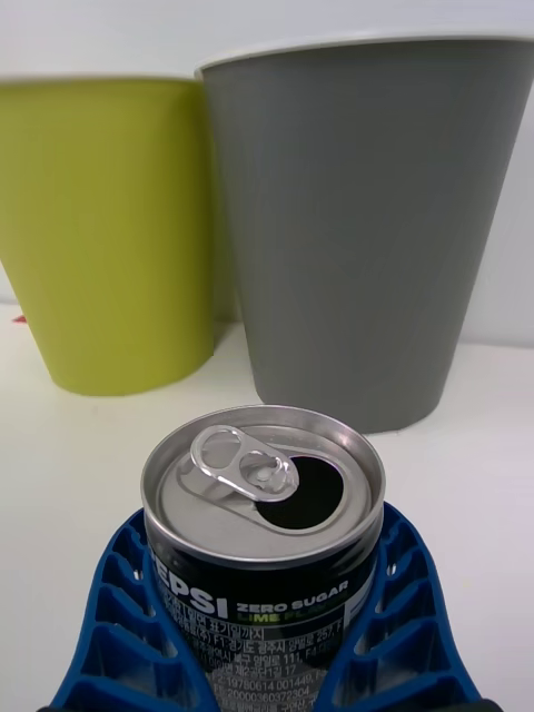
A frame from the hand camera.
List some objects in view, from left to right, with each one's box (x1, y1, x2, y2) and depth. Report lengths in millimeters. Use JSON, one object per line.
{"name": "yellow-green trash bin", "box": [0, 79, 212, 395], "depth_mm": 298}
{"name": "gray trash bin", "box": [202, 38, 534, 433], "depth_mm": 219}

